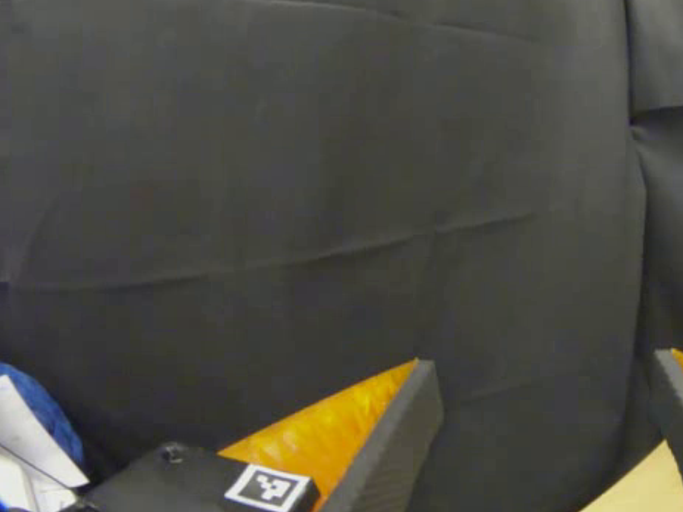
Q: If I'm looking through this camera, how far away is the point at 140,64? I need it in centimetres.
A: The point at 140,64 has a depth from the camera of 57.2 centimetres.
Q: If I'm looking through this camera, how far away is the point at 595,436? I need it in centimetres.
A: The point at 595,436 has a depth from the camera of 102.1 centimetres.
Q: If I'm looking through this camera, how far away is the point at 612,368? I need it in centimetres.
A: The point at 612,368 has a depth from the camera of 102.8 centimetres.
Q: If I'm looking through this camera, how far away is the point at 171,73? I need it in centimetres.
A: The point at 171,73 has a depth from the camera of 59.3 centimetres.
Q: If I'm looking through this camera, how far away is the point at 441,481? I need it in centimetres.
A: The point at 441,481 has a depth from the camera of 86.3 centimetres.
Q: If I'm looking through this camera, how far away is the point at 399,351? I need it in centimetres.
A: The point at 399,351 has a depth from the camera of 80.2 centimetres.
